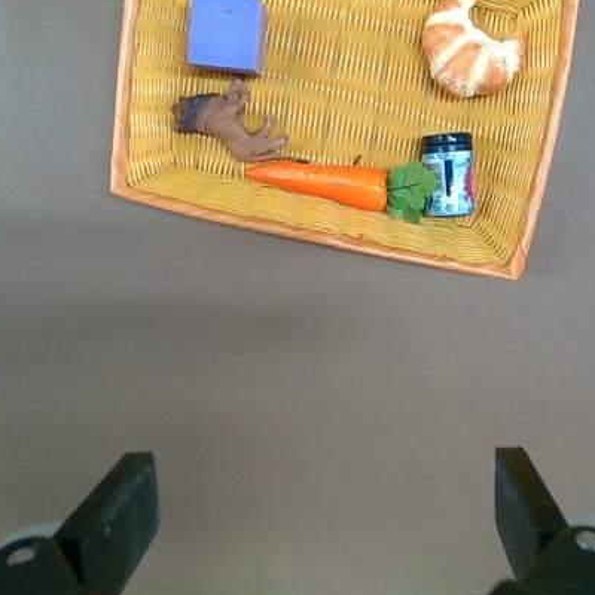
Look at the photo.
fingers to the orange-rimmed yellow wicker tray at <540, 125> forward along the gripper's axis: 39 cm
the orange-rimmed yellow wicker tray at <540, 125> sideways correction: Right by 18 cm
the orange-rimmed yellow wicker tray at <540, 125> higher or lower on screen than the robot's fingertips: Higher
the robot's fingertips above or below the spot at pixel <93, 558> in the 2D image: Above
